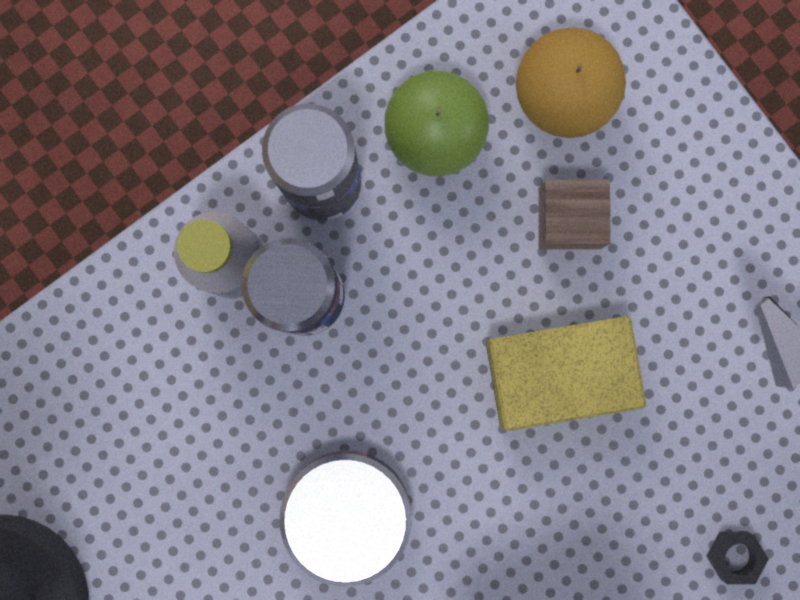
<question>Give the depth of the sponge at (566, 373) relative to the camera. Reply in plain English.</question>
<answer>The sponge at (566, 373) has a depth from the camera of 0.779 m.</answer>
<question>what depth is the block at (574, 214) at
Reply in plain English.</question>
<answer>The z-distance from the camera to the block at (574, 214) is 0.781 m.</answer>
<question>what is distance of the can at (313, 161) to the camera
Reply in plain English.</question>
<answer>Measured from the camera, the can at (313, 161) is 0.689 m away.</answer>
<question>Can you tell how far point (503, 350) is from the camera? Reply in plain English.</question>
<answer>From where the picture was taken, point (503, 350) is about 0.779 m away.</answer>
